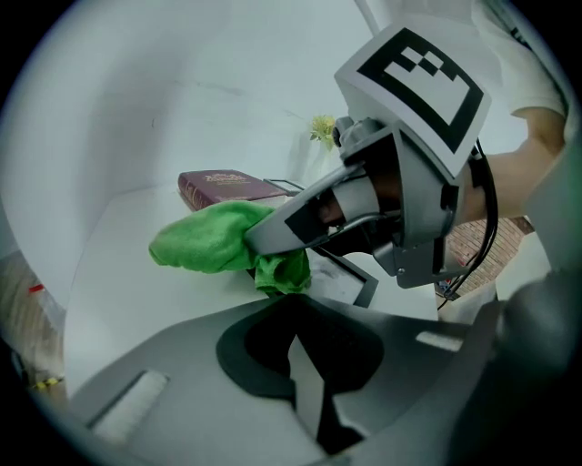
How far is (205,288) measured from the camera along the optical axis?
11.2 centimetres

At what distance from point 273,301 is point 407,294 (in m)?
0.203

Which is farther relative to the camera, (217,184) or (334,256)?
(217,184)

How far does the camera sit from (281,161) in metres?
0.539

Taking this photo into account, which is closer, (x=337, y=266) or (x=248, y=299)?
(x=248, y=299)

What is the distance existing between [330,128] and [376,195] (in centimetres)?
51.2

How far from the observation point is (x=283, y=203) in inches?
10.98

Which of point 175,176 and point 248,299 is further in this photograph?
point 175,176

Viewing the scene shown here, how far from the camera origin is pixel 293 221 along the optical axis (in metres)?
0.096

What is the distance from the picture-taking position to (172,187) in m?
0.282

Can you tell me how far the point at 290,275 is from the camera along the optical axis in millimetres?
131

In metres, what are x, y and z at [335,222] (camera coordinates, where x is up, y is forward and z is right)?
(0.006, 0.092, 0.030)

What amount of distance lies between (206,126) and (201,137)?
3.5 cm

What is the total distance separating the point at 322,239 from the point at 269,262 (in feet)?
0.187

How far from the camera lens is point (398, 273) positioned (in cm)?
9.5

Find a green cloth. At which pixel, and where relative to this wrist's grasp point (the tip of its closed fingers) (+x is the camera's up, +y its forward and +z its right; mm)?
[205, 239], offset (46, 0, -85)

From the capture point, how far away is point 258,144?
43.3 cm

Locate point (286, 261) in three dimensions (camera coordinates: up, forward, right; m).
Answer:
(-0.029, 0.127, -0.005)
